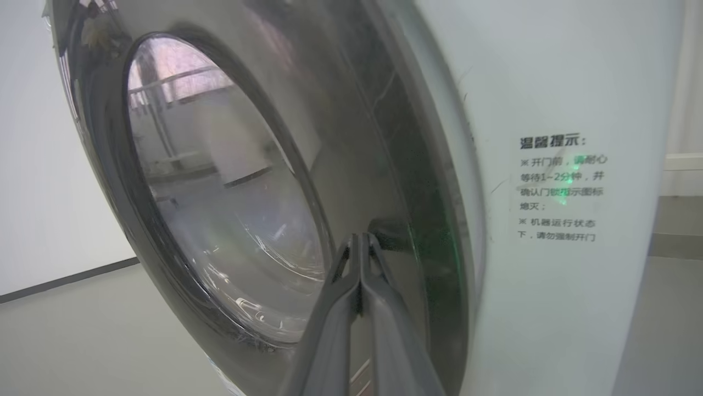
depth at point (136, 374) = 29.1 inches
